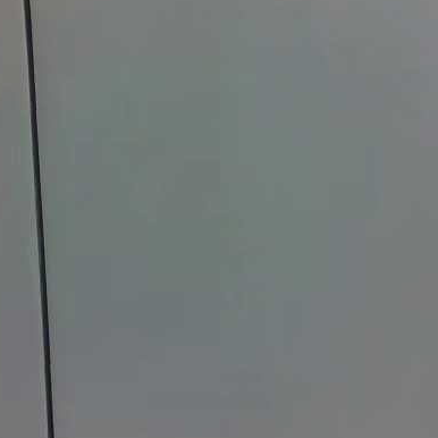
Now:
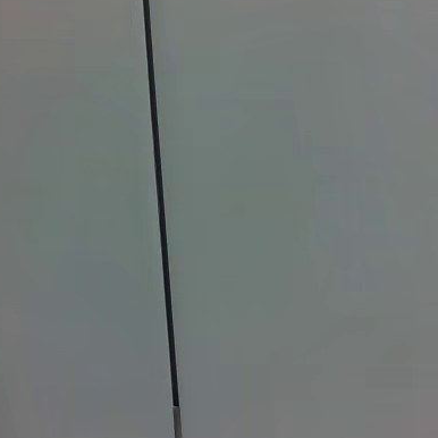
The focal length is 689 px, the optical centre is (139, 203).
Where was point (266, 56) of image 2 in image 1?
[145, 106]
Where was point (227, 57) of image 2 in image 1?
[108, 105]
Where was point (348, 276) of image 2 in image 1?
[222, 322]
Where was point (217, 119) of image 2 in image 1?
[97, 166]
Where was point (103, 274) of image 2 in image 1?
out of view
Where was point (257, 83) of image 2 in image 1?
[136, 131]
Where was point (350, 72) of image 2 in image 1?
[223, 124]
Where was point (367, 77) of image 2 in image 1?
[239, 130]
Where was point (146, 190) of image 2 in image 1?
[27, 234]
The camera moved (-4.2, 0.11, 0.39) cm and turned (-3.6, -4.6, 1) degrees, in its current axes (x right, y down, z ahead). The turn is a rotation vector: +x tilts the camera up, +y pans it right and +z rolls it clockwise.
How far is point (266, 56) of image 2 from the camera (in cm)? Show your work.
Match in image 1: (145, 106)
Lens distortion: small
With the camera's turn undone = (145, 106) rotated by (3.6, 4.6, -1) degrees = (199, 60)
Parallax in x = 199 - 266 = -67 px
Pixels from centre = 199 - 139 = 60 px
Depth = (focal length · move right - pixels from centre · move ahead) / parallax = (689 · (-4.2) - 60 · 0.39) / (-67) = (-2893.8 - 23.4) / (-67) = -2917.2 / (-67) = 43.5 cm
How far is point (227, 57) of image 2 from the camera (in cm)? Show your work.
Match in image 1: (108, 105)
Lens distortion: small
With the camera's turn undone = (108, 105) rotated by (3.6, 4.6, -1) degrees = (161, 60)
Parallax in x = 161 - 227 = -66 px
Pixels from centre = 161 - 139 = 22 px
Depth = (focal length · move right - pixels from centre · move ahead) / parallax = (689 · (-4.2) - 22 · 0.39) / (-66) = (-2893.8 - 8.58) / (-66) = -2902.38 / (-66) = 44.0 cm
